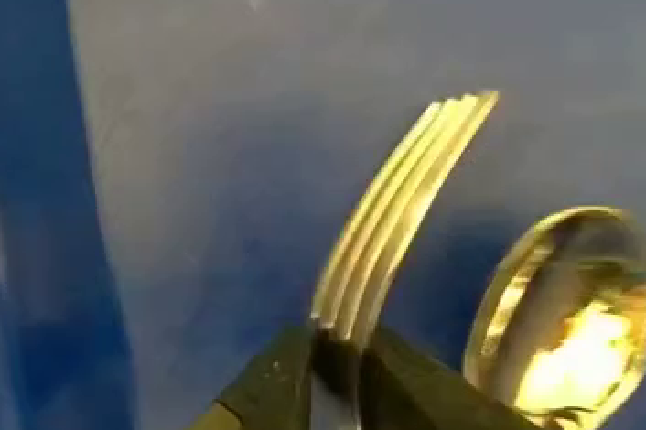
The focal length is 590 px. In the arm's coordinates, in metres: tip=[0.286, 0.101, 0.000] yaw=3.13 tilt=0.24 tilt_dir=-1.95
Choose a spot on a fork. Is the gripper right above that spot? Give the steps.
Fork: at (407, 191)
Where the gripper would land: (323, 341)
Gap right in the image ≈ 0.015 m
Gap up in the image ≈ 0.030 m
Image right, in the arm's axes = (cos(yaw), sin(yaw)) = (cos(3.13), sin(3.13)) = (-1.000, 0.012)
Image up, in the arm's axes = (-sin(yaw), cos(yaw)) = (-0.012, -1.000)
Move = gap right · image right + gap up · image up = 0.015 · (-1.000, 0.012) + 0.030 · (-0.012, -1.000) = (-0.015, -0.030) m
Goal = tip + move = (0.286, 0.101) + (-0.015, -0.030) = (0.271, 0.071) m
Distance to move = √((-0.015)² + (-0.030)²) = 0.034 m
Lined up (within 0.02 m)? 0.034 ≥ 0.02, so no
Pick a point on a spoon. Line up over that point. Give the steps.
Spoon: at (564, 311)
Where the gripper would land: (323, 341)
Gap right in the image ≈ 0.037 m
Gap up in the image ≈ 0.010 m
Image right, in the arm's axes = (cos(yaw), sin(yaw)) = (cos(3.13), sin(3.13)) = (-1.000, 0.012)
Image up, in the arm's axes = (-sin(yaw), cos(yaw)) = (-0.012, -1.000)
Move = gap right · image right + gap up · image up = 0.037 · (-1.000, 0.012) + 0.010 · (-0.012, -1.000) = (-0.037, -0.010) m
Goal = tip + move = (0.286, 0.101) + (-0.037, -0.010) = (0.249, 0.091) m
Distance to move = √((-0.037)² + (-0.010)²) = 0.038 m
Lined up already (within 0.02 m)? 0.038 ≥ 0.02, so no
